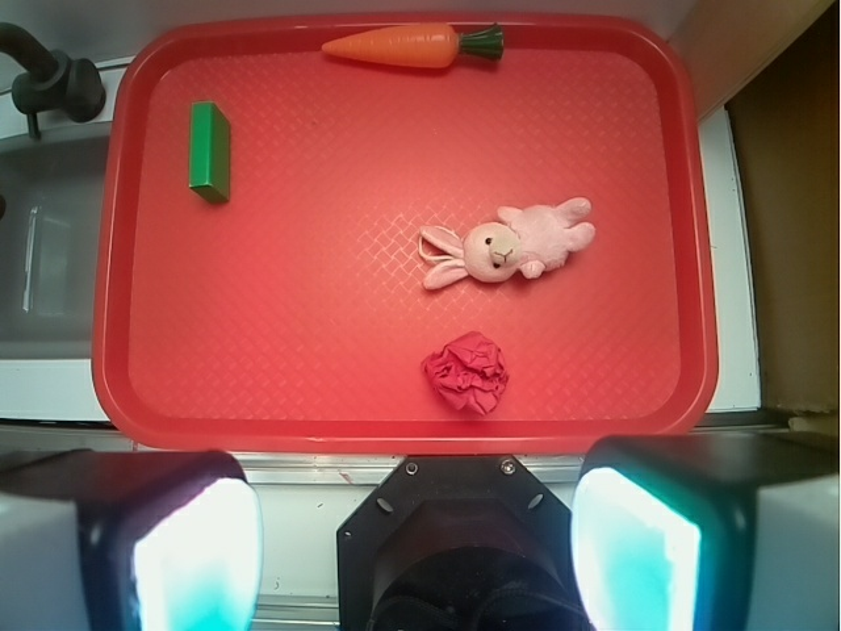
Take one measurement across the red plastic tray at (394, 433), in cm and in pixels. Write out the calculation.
True span ≈ 41.1 cm
Edge pixels: (101, 234), (707, 234)
Span in the image = 707 - 101 = 606 px
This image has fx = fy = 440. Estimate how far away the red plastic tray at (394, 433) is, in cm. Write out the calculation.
Depth = focal length * true span / span in the image = 440 * 41.1 / 606 = 29.8 cm
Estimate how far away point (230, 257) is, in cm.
29.8
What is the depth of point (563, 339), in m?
0.283
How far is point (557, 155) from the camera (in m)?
0.295
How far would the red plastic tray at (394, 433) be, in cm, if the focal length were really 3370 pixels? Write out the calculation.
Depth = focal length * true span / span in the image = 3370 * 41.1 / 606 = 228.6 cm
